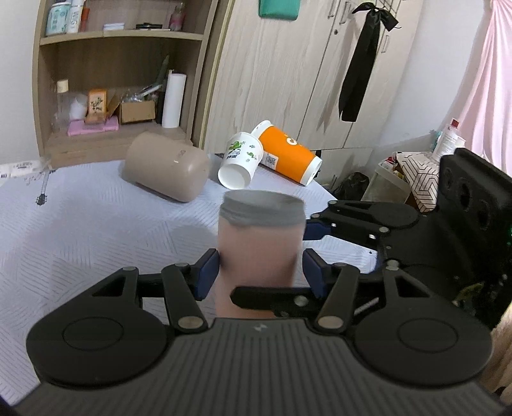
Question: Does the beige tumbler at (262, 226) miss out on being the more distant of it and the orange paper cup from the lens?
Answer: yes

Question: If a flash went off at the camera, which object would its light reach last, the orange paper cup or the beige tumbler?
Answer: the orange paper cup

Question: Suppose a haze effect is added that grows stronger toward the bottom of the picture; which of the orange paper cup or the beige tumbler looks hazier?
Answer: the beige tumbler

